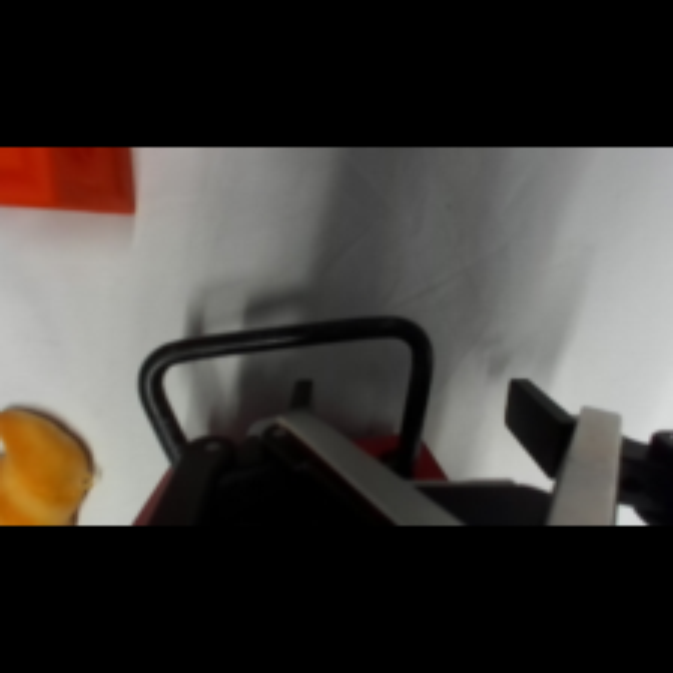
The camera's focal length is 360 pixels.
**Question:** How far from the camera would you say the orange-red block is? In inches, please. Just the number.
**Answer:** 4.1

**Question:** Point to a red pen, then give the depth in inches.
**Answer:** can't see any red pen

